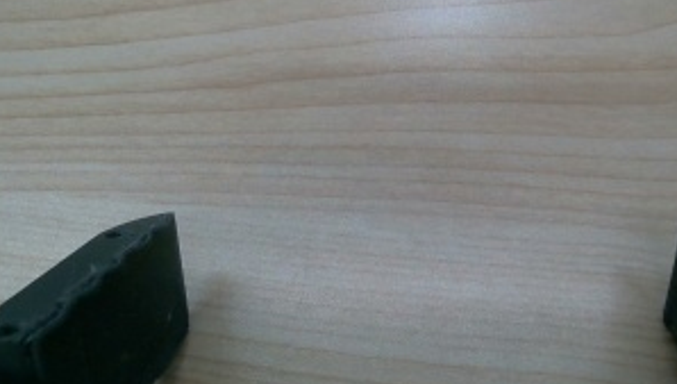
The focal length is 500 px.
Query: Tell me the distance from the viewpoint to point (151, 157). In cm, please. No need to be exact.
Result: Roughly 12 centimetres from the viewpoint.
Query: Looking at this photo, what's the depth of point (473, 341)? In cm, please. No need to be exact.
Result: I'd estimate 9 centimetres.
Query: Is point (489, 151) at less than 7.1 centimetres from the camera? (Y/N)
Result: N
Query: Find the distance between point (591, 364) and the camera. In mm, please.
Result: Looks like 87 millimetres.
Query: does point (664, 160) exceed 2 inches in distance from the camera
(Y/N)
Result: Y
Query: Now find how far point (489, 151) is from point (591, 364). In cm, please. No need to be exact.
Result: About 5 centimetres, straight-line.
